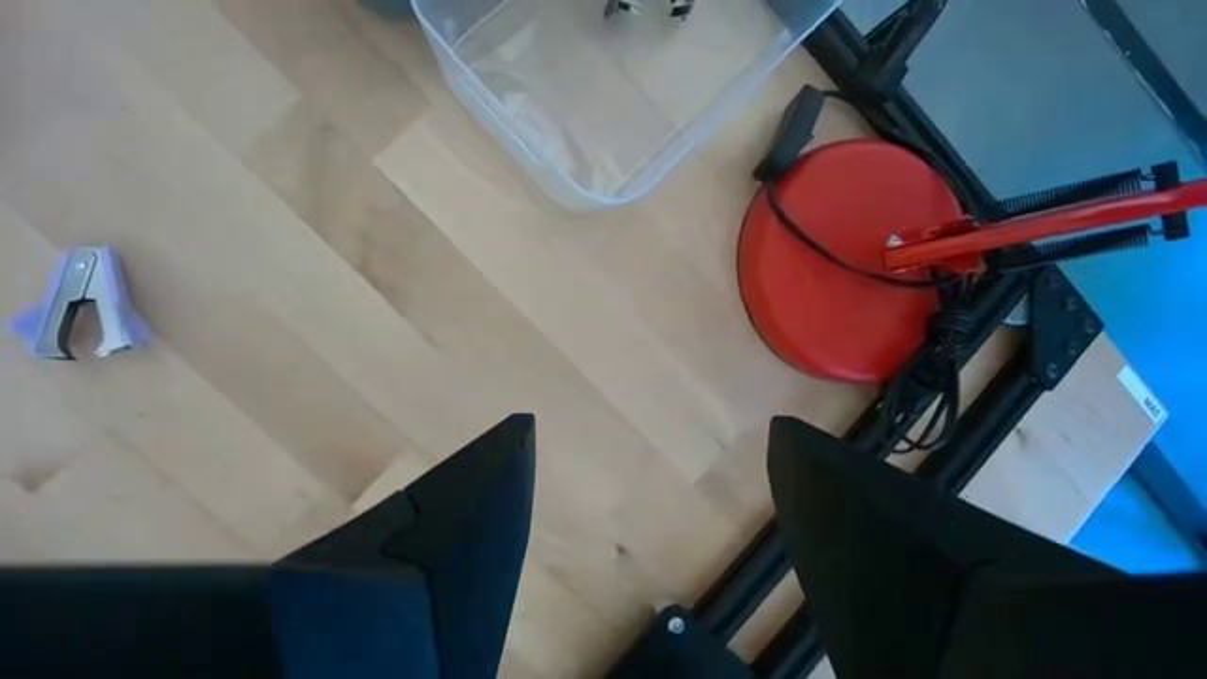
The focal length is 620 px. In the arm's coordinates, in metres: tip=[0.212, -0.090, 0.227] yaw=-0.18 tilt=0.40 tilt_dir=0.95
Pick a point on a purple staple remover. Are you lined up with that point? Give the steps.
Purple staple remover: at (89, 281)
Spot straight below the gripper: (543, 370)
Gap right in the image ≈ -0.219 m
Gap up in the image ≈ 0.046 m
Image right, in the arm's axes = (cos(yaw), sin(yaw)) = (cos(-0.18), sin(-0.18)) = (0.984, -0.179)
Image up, in the arm's axes = (-sin(yaw), cos(yaw)) = (0.179, 0.984)
Move = gap right × image right + gap up × image up = -0.219 × (0.984, -0.179) + 0.046 × (0.179, 0.984) = (-0.207, 0.084) m
Target = tip + move = (0.212, -0.090) + (-0.207, 0.084) = (0.005, -0.006) m
Distance to move = √((-0.207)² + 0.084²) = 0.223 m
Lined up (within 0.02 m)? 0.223 ≥ 0.02, so no
